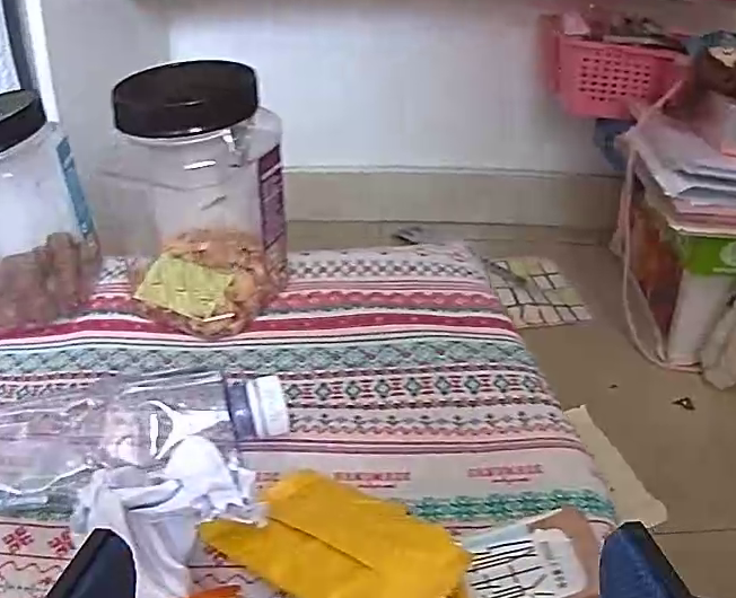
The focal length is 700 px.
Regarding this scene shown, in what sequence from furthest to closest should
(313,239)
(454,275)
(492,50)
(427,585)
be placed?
(313,239) > (492,50) > (454,275) > (427,585)

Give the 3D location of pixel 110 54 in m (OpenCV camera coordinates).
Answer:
(-0.318, -0.309, 0.788)

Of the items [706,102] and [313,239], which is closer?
[706,102]

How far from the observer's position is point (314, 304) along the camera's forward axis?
0.487 m

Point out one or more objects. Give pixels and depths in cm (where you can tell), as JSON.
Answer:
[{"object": "clear plastic bottle", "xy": [89, 441]}, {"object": "yellow wrapper", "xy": [349, 554], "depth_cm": 26.5}, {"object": "small carton", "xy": [524, 588], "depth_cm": 26.1}]

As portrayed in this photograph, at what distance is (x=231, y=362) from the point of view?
43.5 cm

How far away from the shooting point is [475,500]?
34.2 centimetres

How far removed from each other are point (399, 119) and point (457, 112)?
3.70 inches

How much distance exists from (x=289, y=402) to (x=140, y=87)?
0.213 meters

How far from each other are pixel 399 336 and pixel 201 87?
202mm

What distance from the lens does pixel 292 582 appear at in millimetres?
268

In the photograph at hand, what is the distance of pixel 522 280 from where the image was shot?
1.000 meters

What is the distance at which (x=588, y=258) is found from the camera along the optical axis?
1064 mm

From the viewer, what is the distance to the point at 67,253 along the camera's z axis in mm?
462

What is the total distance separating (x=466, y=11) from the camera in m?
0.983

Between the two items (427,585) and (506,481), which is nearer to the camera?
(427,585)

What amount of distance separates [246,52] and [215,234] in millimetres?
705

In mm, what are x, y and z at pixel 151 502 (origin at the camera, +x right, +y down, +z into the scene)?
(-88, 81, 263)
